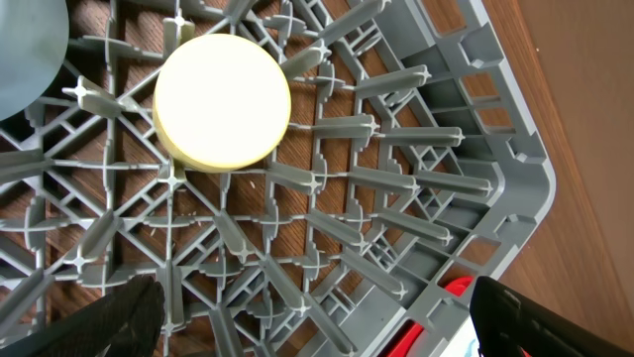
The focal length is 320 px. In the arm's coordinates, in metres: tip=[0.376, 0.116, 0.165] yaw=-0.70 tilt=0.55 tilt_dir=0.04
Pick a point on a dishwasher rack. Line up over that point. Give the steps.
Dishwasher rack: pixel (396, 178)
Spot straight below the gripper: (227, 204)
Error right in the picture ~ 0.106 m
Error up in the picture ~ 0.022 m
Picture right, in the arm's axes = (cos(yaw), sin(yaw)) = (cos(-0.70), sin(-0.70)) = (0.765, -0.644)
Picture up, in the arm's axes = (-sin(yaw), cos(yaw)) = (0.644, 0.765)
Move = error right * picture right + error up * picture up = 0.106 * (0.765, -0.644) + 0.022 * (0.644, 0.765) = (0.095, -0.051) m
Target = tip + move = (0.376, 0.116) + (0.095, -0.051) = (0.471, 0.065) m
Length of the move = sqrt(0.095**2 + (-0.051)**2) = 0.108 m
Lined up already (within 0.02 m)? 0.108 >= 0.02, so no
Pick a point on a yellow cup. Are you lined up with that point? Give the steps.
Yellow cup: pixel (223, 102)
Spot straight below the gripper: (227, 204)
Error right in the picture ~ -0.017 m
Error up in the picture ~ 0.062 m
Picture right, in the arm's axes = (cos(yaw), sin(yaw)) = (cos(-0.70), sin(-0.70)) = (0.765, -0.644)
Picture up, in the arm's axes = (-sin(yaw), cos(yaw)) = (0.644, 0.765)
Move = error right * picture right + error up * picture up = -0.017 * (0.765, -0.644) + 0.062 * (0.644, 0.765) = (0.027, 0.058) m
Target = tip + move = (0.376, 0.116) + (0.027, 0.058) = (0.403, 0.174) m
Length of the move = sqrt(0.027**2 + 0.058**2) = 0.064 m
Lined up (within 0.02 m)? 0.064 >= 0.02, so no
